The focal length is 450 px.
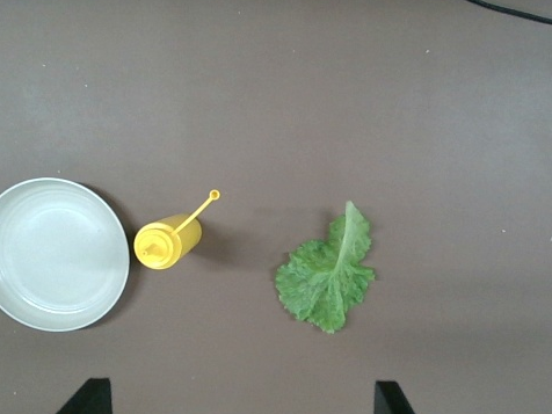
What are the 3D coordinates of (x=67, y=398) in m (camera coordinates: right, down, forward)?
(-0.286, 0.263, 0.602)

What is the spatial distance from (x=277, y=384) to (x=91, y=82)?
46.3cm

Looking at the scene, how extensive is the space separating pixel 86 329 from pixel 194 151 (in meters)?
0.28

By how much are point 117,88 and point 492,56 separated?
0.47 metres

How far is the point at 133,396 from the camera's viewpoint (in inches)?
23.64

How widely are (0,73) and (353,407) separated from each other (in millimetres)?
636

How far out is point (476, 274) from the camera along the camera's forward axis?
0.58m

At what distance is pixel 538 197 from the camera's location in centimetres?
57.7

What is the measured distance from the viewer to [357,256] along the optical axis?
56.9 cm

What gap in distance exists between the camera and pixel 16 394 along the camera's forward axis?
60.3 centimetres

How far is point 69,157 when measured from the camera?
581mm

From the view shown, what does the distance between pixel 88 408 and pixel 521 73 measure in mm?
613

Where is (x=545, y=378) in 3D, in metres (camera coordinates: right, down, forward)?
(0.365, 0.232, 0.591)

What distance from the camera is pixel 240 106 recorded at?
1.883 feet

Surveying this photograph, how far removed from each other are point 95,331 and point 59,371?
0.08 m

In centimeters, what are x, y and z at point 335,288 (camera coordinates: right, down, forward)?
(7.6, 10.3, 56.7)

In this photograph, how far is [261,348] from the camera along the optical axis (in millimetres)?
594

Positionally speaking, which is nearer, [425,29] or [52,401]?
[425,29]

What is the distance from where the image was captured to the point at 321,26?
56.6cm
